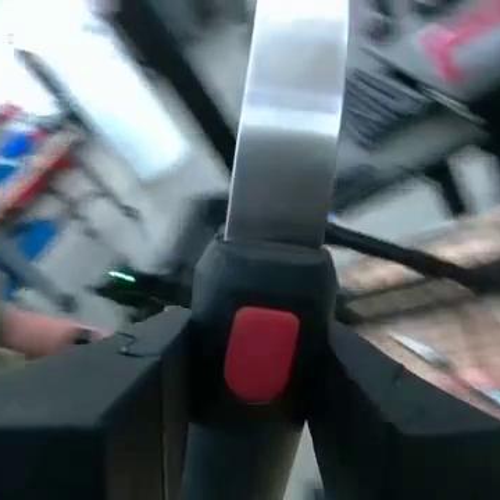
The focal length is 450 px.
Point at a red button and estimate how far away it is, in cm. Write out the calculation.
Position in the image: (261, 356)
Edge pixels: (227, 349), (294, 361)
Apparent size = √((294 - 227)² + (361 - 349)²) = 68 px
Physical size ≈ 1.2 cm
Distance from the camera = focal length · physical size / apparent size = 450 · 1.2 / 68 = 7.9 cm
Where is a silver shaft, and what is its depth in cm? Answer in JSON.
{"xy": [289, 110], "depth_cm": 9.1}
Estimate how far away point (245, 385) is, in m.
0.083
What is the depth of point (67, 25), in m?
4.073
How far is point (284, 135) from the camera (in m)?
0.092
